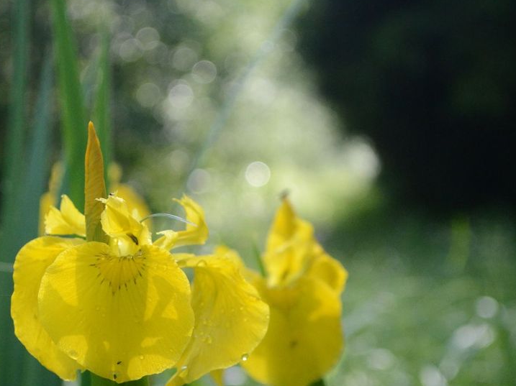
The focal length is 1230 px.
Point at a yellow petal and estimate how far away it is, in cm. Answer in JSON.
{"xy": [118, 309], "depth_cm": 42.1}
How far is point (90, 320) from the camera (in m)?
0.42
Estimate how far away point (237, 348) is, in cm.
44.1
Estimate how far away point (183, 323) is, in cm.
41.8
